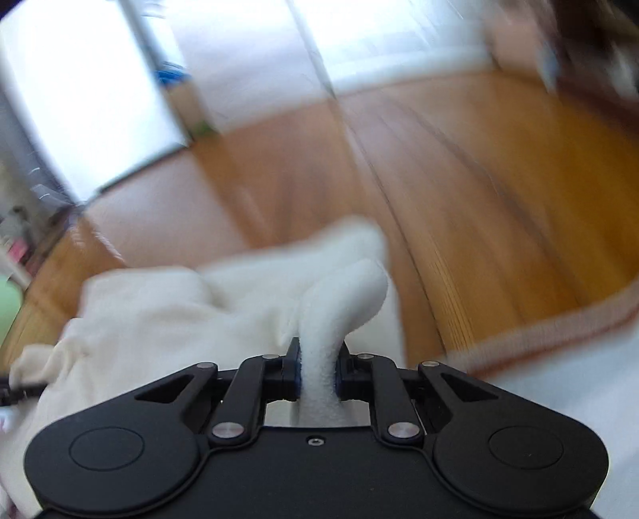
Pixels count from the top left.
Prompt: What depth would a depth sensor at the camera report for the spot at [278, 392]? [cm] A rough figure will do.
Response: around 9 centimetres

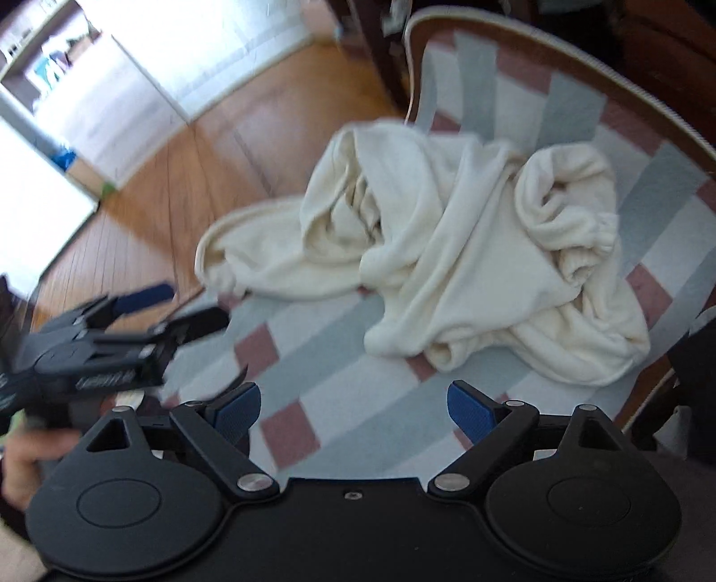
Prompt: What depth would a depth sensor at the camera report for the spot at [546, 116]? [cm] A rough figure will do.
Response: around 26 centimetres

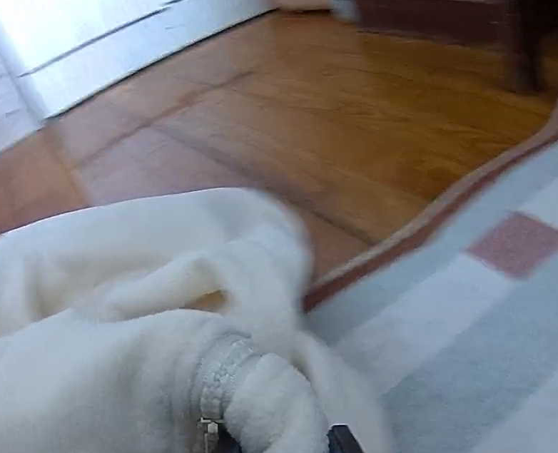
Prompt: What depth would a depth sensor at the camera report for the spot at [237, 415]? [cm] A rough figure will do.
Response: around 12 centimetres

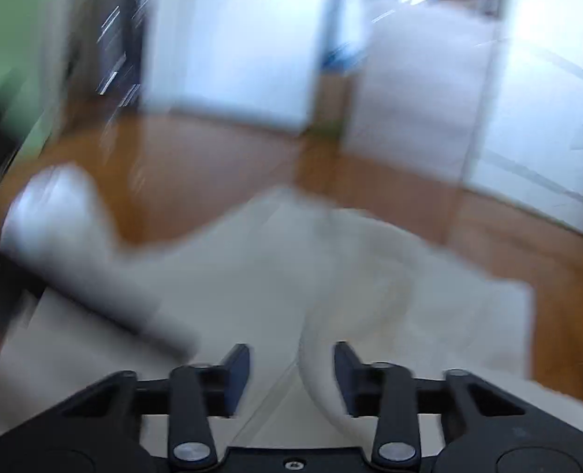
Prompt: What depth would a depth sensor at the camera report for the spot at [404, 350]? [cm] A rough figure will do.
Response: around 37 centimetres

